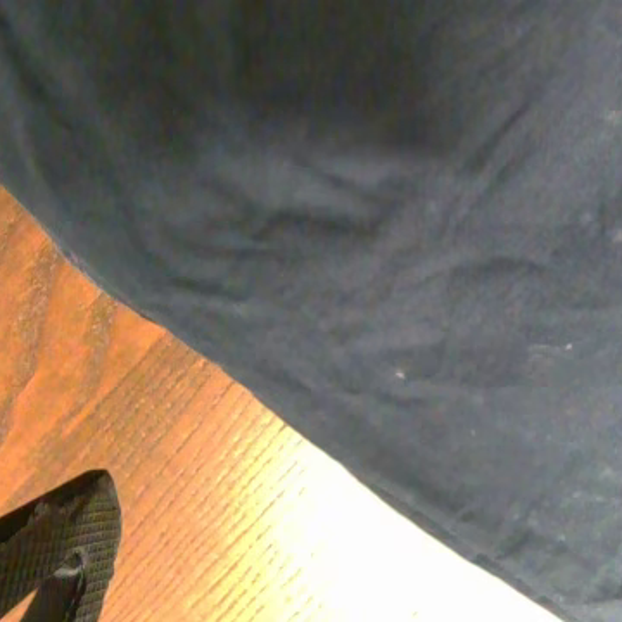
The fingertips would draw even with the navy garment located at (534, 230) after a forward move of 10.3cm.
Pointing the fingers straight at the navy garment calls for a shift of 4.6cm right and 1.9cm up.
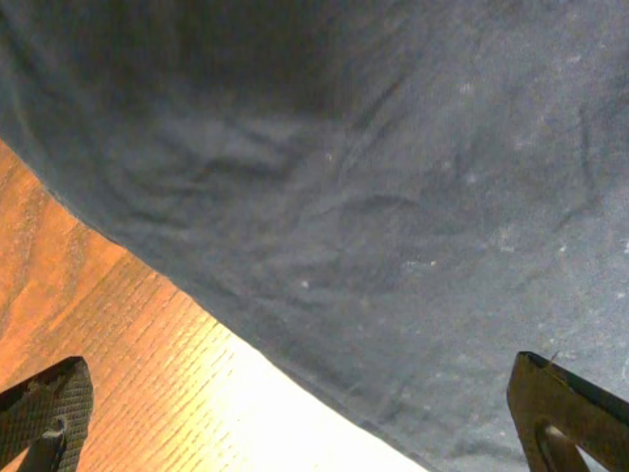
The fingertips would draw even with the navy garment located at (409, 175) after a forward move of 10.3cm.
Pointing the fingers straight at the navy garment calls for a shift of 4.7cm right and 1.9cm up.
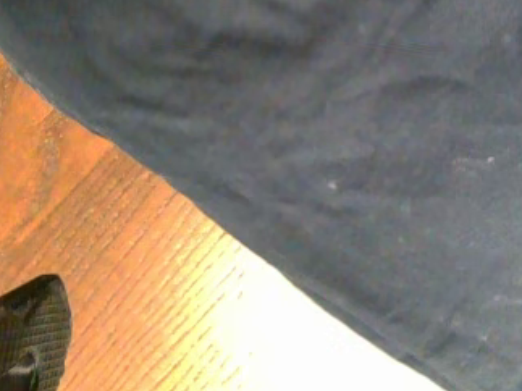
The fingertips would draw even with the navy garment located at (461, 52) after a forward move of 10.2cm.
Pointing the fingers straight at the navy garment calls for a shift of 4.7cm right and 1.9cm up.
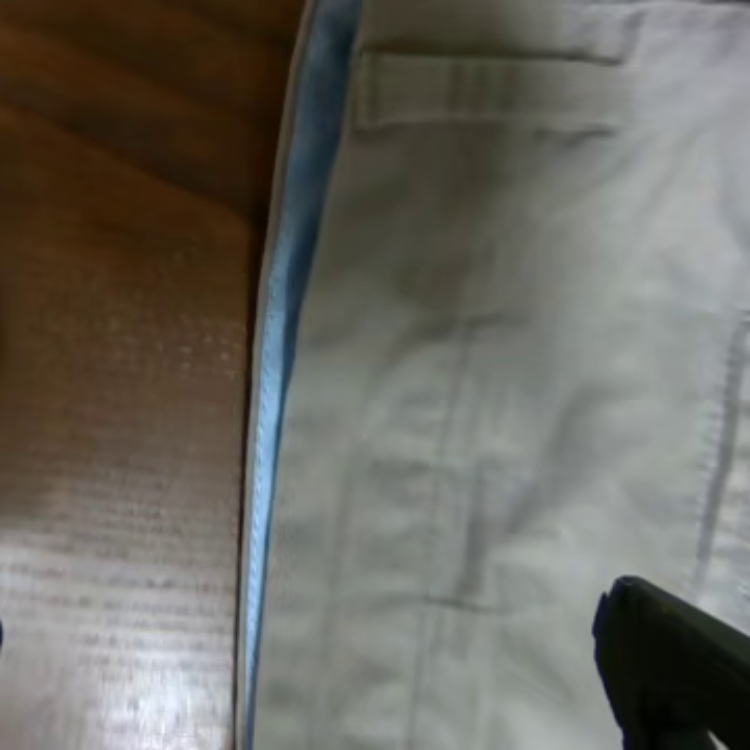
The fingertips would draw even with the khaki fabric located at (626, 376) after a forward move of 8.1cm.
